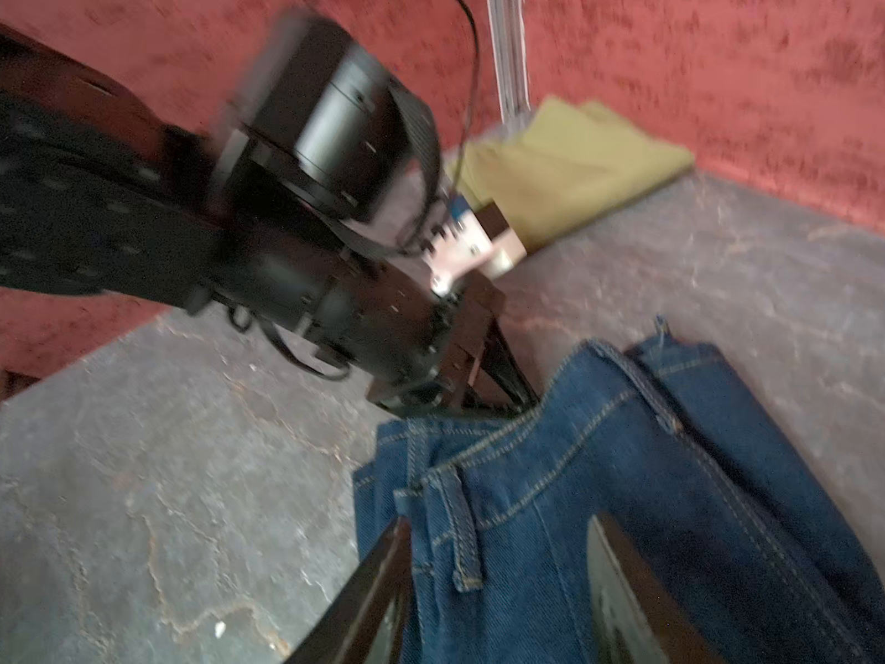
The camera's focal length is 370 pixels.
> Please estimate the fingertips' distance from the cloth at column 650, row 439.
Around 131 mm
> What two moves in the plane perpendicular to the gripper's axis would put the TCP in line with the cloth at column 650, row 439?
Right by 81 mm; down by 50 mm
